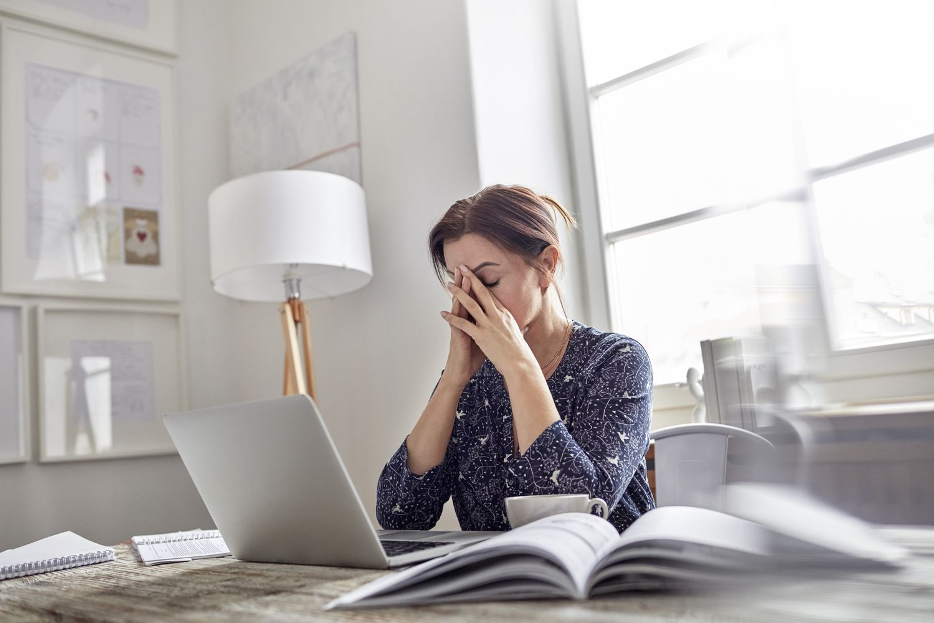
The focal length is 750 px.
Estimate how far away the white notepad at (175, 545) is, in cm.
104.5
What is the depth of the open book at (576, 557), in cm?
52.1
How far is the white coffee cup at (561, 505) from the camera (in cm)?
77.4
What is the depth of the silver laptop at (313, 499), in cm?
75.3
